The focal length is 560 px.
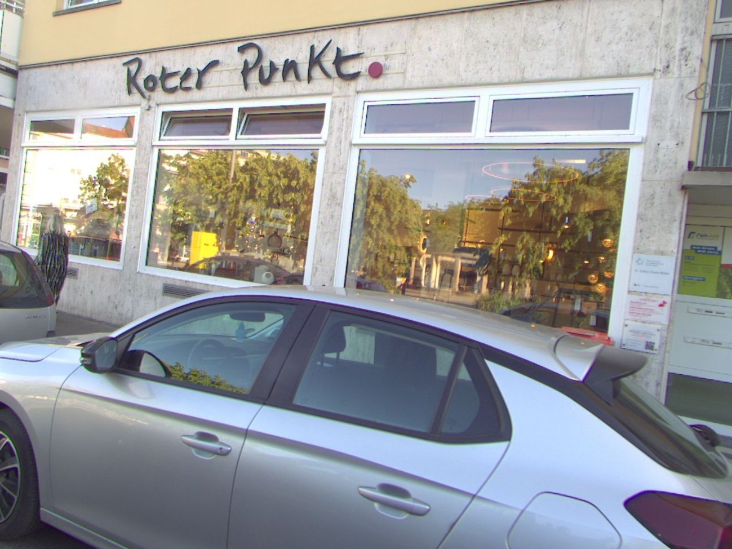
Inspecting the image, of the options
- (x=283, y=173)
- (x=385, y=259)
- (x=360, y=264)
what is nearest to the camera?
(x=360, y=264)

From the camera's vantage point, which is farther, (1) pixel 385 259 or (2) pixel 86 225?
(1) pixel 385 259

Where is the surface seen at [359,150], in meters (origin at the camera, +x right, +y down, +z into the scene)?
(-0.10, -1.48, 6.96)

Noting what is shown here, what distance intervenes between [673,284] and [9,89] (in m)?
11.6

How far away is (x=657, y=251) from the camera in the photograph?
5.51 m

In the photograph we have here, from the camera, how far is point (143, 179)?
8662 mm

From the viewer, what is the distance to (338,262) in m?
7.03

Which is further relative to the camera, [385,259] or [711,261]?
[385,259]

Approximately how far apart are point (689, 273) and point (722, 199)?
30.8 inches

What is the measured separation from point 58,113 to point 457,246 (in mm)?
8171

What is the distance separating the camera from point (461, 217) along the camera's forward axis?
12.0 meters

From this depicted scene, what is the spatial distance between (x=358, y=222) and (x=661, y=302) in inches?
139

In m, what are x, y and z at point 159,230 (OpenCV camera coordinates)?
(-3.39, -0.70, 8.85)

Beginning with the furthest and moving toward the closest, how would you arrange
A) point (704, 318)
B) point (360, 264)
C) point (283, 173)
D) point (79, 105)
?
point (283, 173) → point (79, 105) → point (360, 264) → point (704, 318)

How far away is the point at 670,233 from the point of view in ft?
18.0

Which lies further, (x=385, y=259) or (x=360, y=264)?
(x=385, y=259)

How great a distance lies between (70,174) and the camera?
11.2 meters

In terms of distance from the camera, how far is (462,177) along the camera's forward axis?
11977mm

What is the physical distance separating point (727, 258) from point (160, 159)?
762 cm

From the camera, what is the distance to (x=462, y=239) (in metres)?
12.2

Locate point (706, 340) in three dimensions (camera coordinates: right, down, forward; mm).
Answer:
(3516, 664, 6076)

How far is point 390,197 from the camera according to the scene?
18.5 meters

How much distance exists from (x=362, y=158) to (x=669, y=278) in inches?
142
